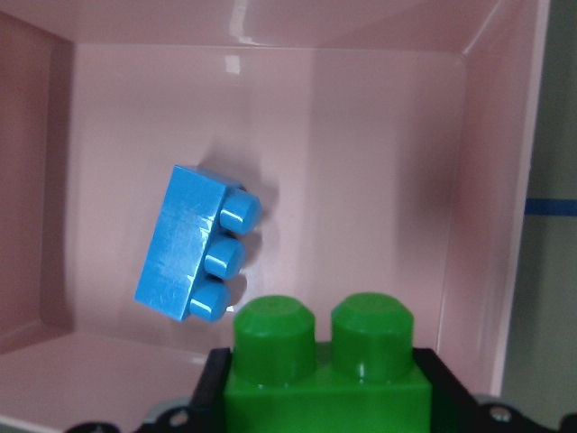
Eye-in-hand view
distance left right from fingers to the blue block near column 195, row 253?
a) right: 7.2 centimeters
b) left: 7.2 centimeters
b

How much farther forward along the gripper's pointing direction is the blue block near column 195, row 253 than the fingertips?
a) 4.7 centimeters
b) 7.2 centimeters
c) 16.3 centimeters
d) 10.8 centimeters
d

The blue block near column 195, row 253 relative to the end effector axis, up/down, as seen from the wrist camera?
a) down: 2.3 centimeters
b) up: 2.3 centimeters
b

